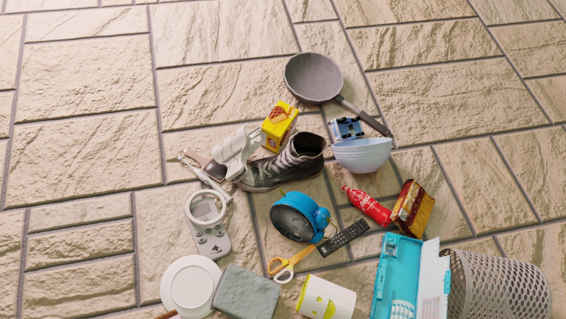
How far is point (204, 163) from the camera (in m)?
1.021
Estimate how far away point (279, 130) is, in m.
1.032
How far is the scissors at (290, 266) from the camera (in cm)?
91.7
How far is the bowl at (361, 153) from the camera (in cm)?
102.2
